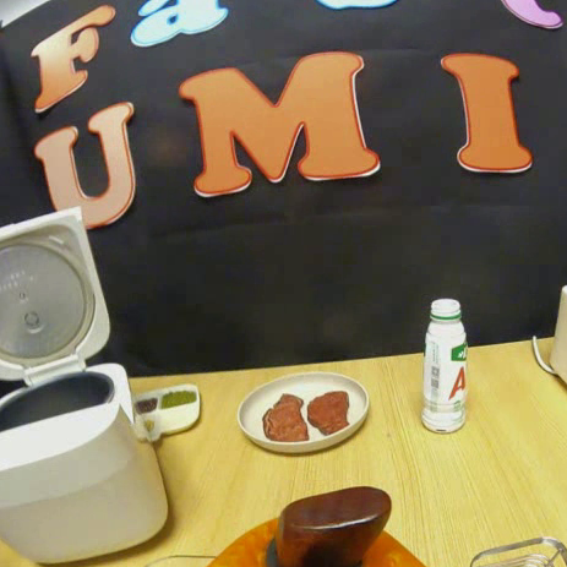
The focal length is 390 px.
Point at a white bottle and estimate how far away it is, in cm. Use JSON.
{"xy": [447, 337], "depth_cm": 46.0}
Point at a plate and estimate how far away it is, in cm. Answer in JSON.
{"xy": [306, 383], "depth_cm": 68.6}
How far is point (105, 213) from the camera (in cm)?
76.1
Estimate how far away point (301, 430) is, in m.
0.55
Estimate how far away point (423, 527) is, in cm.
35.4
